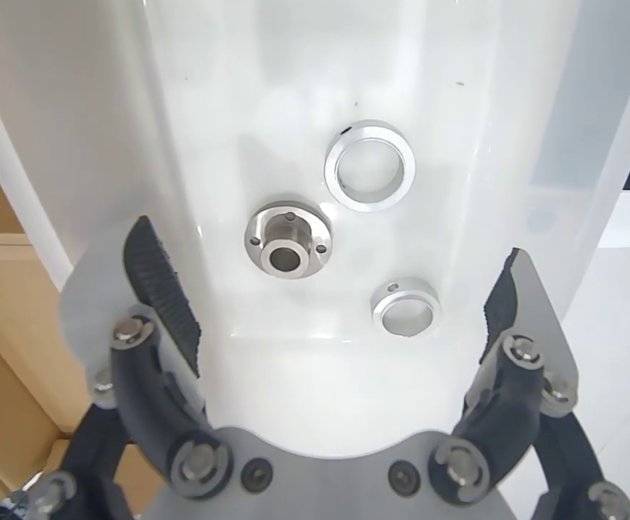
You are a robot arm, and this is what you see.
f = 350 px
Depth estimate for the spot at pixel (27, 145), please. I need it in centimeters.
11.0 centimeters
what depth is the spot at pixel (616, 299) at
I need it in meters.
0.310 meters
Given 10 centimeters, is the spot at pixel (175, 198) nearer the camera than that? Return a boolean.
False
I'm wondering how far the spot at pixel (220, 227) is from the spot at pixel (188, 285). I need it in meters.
0.055 meters
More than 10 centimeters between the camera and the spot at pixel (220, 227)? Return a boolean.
True
